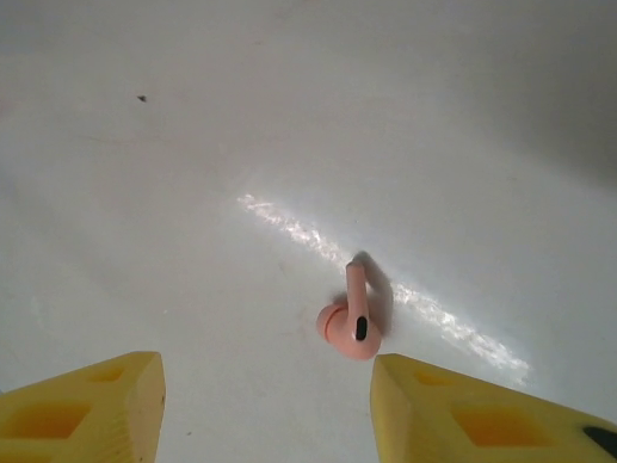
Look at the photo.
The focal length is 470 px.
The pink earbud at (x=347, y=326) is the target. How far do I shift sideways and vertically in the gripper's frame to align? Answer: 2.6 cm right / 2.9 cm down
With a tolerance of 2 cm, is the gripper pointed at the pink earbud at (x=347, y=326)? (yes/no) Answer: no
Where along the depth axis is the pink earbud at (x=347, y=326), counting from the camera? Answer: 14.9 cm
